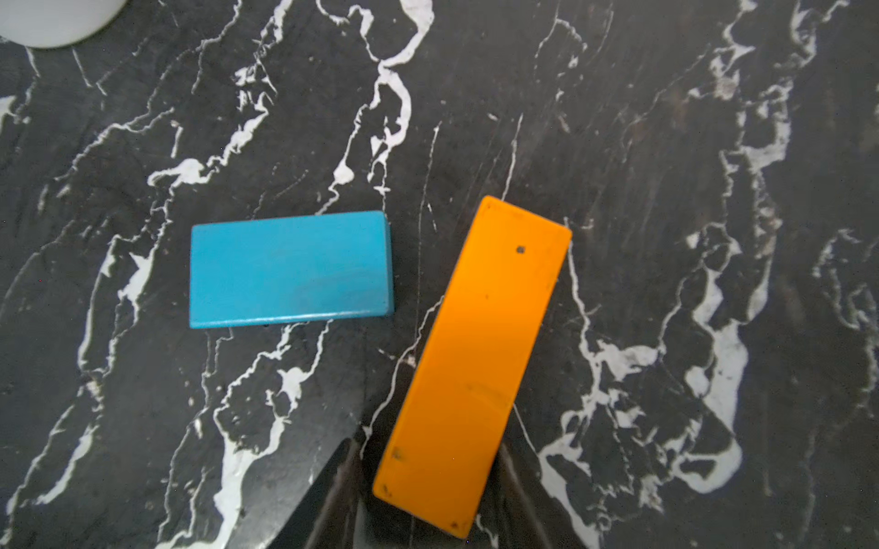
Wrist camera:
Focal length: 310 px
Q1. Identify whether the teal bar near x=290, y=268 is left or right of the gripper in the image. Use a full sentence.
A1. To center on the teal bar near x=290, y=268, the arm must translate left.

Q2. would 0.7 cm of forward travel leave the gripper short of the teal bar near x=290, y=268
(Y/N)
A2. Y

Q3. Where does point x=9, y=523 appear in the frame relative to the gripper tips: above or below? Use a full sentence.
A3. Point x=9, y=523 appears below the gripper tips in the frame.

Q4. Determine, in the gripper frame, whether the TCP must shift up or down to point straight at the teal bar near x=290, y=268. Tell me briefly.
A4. Move up.

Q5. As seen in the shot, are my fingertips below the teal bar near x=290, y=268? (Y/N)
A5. Y.

